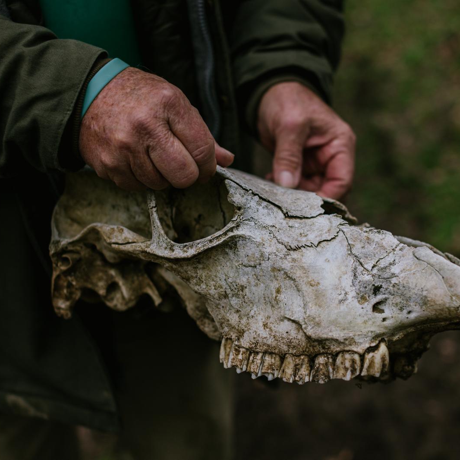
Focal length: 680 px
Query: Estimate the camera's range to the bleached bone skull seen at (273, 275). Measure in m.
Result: 0.459 m
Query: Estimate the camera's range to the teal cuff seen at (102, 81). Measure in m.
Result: 0.440 m
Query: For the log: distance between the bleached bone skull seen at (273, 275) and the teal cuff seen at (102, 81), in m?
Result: 0.170 m
